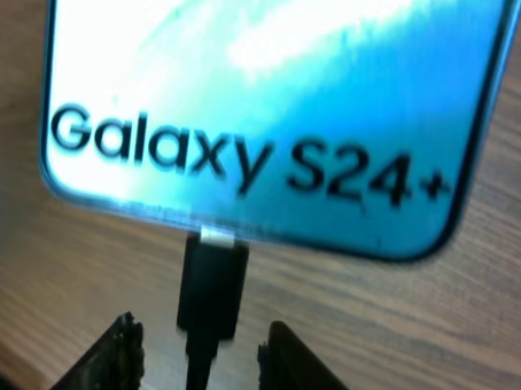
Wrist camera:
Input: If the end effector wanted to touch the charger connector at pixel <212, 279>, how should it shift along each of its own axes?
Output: 0.001 meters to the right; 0.027 meters up; 0.011 meters back.
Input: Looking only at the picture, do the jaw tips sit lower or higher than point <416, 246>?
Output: Lower.
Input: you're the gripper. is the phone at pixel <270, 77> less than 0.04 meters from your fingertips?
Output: No.
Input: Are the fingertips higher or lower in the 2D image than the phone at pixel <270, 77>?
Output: Lower.
